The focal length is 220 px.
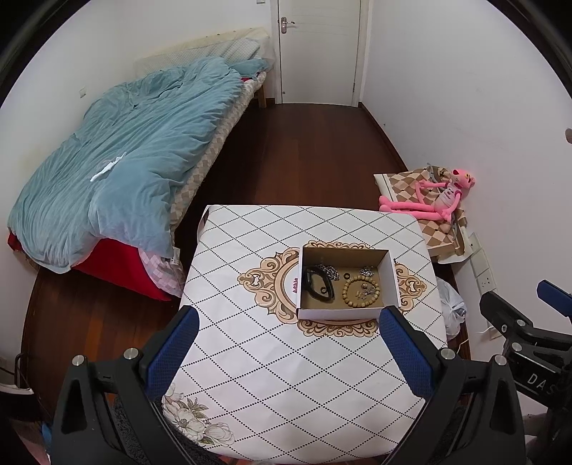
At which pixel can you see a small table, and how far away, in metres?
(257, 365), 0.341 metres

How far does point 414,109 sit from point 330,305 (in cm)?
132.4

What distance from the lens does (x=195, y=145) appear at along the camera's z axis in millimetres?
633

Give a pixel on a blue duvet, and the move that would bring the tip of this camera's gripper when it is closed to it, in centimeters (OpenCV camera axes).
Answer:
(125, 172), offset (-41.1, -21.4, 29.4)

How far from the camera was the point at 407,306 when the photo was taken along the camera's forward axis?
392 millimetres

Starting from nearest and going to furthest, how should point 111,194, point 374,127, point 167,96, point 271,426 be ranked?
point 271,426 < point 111,194 < point 167,96 < point 374,127

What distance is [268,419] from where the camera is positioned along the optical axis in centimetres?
28.3

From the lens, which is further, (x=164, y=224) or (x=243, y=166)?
(x=243, y=166)

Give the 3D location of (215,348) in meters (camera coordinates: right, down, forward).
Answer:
(-0.134, 0.196, 0.356)

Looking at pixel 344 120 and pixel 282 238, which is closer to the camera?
pixel 282 238

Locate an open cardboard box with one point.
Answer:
(304,283)

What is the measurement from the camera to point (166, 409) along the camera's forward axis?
27.5cm

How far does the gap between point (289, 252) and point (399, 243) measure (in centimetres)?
26.6

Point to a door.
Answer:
[318,50]

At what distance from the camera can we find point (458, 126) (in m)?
0.657

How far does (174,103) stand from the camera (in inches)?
32.83

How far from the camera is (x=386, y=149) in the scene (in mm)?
1518

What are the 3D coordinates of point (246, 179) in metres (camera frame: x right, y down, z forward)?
(-0.250, -0.392, 1.296)

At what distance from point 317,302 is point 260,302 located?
0.364 ft

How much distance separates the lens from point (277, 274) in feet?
1.461

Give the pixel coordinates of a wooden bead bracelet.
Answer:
(360, 292)

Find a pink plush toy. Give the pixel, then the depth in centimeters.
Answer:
[429, 200], 85.7 centimeters

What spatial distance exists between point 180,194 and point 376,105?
1866 millimetres
